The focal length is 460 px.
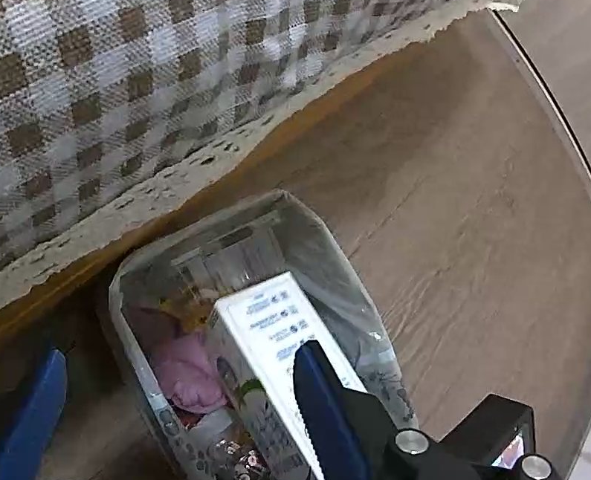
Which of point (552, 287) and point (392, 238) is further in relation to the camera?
point (552, 287)

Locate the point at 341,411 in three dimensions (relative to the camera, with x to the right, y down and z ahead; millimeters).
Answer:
(11, 37, 96)

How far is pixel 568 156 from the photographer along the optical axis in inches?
47.62

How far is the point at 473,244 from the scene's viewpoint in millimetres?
816

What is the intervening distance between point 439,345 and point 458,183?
12.25 inches

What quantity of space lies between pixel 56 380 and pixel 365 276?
0.579 meters

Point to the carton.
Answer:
(257, 333)

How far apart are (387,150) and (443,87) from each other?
28.8 centimetres

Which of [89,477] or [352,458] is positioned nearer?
[352,458]

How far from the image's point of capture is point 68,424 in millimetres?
414

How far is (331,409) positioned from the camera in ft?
0.320

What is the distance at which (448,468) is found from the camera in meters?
0.078

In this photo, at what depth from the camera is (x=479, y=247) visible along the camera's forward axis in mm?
824

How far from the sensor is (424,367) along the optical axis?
26.72 inches

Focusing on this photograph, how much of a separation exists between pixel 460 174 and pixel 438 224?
0.477 feet

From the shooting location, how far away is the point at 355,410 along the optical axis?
9.6cm

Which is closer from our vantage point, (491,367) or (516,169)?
(491,367)

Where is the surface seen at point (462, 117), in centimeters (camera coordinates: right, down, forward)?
(37.0, -25.5, 91.8)
